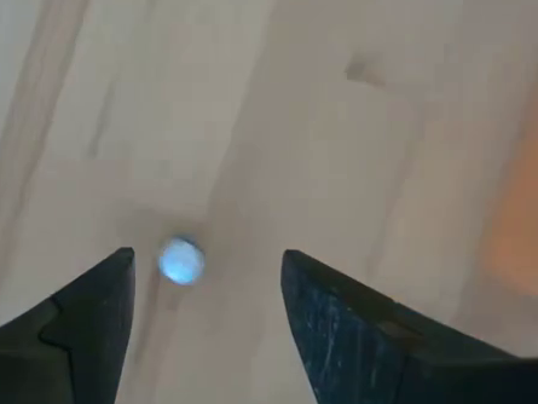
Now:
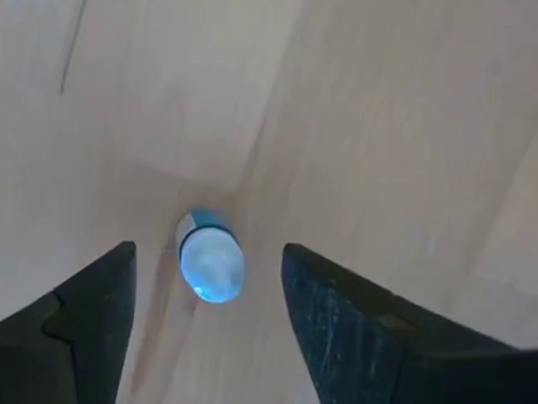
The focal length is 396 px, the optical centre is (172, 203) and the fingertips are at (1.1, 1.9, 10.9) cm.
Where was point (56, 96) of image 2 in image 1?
[89, 160]
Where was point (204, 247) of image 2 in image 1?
[181, 255]
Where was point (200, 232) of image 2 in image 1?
[177, 246]
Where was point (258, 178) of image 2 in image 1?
[217, 210]
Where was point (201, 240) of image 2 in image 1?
[178, 250]
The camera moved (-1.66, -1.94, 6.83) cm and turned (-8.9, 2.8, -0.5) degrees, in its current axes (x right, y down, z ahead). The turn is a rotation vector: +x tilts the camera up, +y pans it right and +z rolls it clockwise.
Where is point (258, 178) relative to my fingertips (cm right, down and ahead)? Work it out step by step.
Same point in image 1: (217, 210)
Lens distortion: small
With the camera's turn undone = (217, 210) rotated by (8.9, -2.8, 0.5) degrees = (198, 149)
Parallax in x = 198 - 258 = -60 px
Pixels from centre = 198 - 172 = 26 px
Depth = (focal length × move right - pixels from centre × move ahead) / parallax = (396 × (-1.66) - 26 × 6.83) / (-60) = (-657.36 - 177.58) / (-60) = -834.94 / (-60) = 13.9 cm
Right of the camera = (x - centre x) × depth / focal length = (258 - 172) × 13.9 / 396 = 3.0 cm
Down from the camera = (y - centre y) × depth / focal length = (178 - 203) × 13.9 / 396 = -0.9 cm
Offset = (right, down, depth) - fingertips = (3.0, -0.9, 13.9) - (1.1, 1.9, 10.9) = (1.9, -2.8, 3.0) cm
Between the fingers? no
